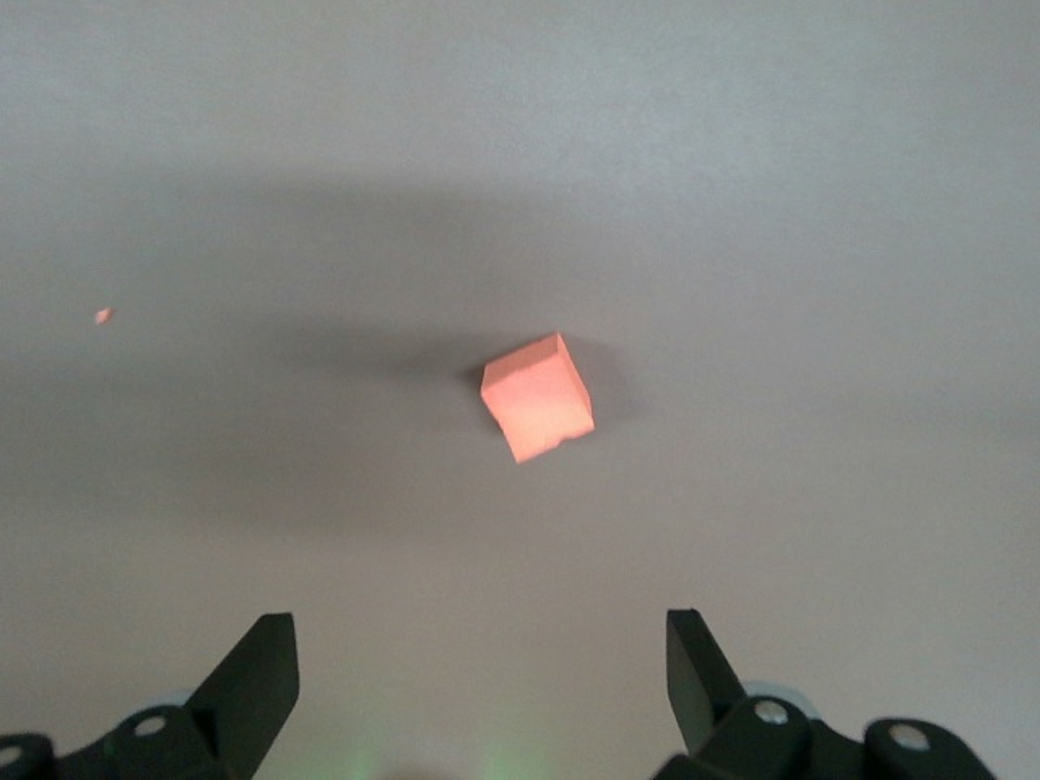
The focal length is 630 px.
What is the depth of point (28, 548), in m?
0.562
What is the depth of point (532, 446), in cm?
44.9
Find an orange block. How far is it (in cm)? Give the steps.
Position in the image: (532, 389)
Endpoints: (515, 352), (558, 444)
Apparent size = √((558 − 515)² + (444 − 352)²) = 102 px
True size ≈ 7.4 cm
Depth = focal length × true size / apparent size = 630 × 7.4 / 102 = 45.7 cm
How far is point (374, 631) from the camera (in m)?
0.583
